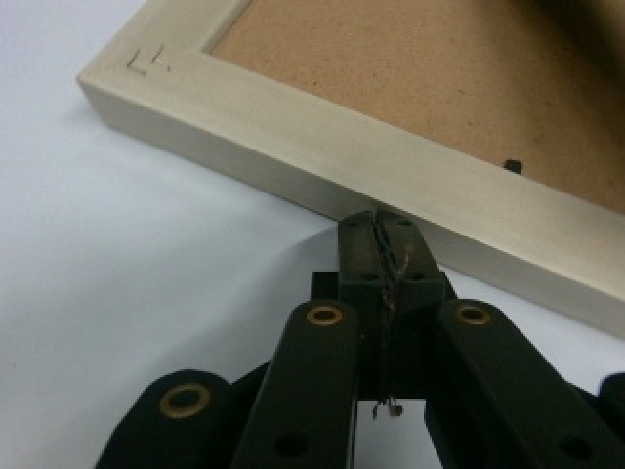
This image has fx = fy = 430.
[INFO] the spot at pixel <149, 229> depth: 15.2 cm
[INFO] 3D distance between the spot at pixel <551, 428> and the spot at pixel <208, 337>: 10.9 cm
[INFO] distant one of the spot at pixel <551, 428>, the spot at pixel <604, 299>: The spot at pixel <604, 299>
[INFO] camera range to the spot at pixel <208, 337>: 13.7 cm
[INFO] measured depth of the spot at pixel <495, 157>: 14.3 cm
[INFO] the spot at pixel <124, 59> depth value: 15.1 cm
